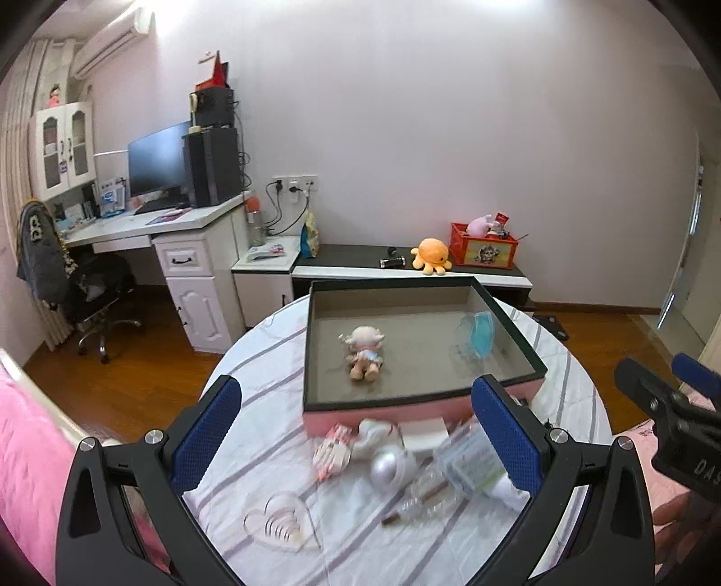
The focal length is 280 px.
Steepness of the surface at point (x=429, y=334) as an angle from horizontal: 0 deg
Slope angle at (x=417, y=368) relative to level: 0 deg
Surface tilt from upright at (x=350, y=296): 11 deg
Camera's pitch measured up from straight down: 58 deg
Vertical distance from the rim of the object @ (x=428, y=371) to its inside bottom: 4.9cm
